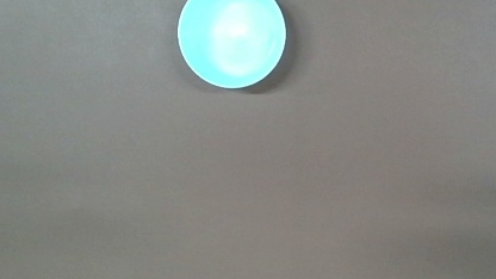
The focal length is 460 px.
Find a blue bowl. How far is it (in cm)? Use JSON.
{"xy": [231, 33], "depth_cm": 55.3}
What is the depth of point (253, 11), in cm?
54.7
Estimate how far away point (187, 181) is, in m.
0.58
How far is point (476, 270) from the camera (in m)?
0.57
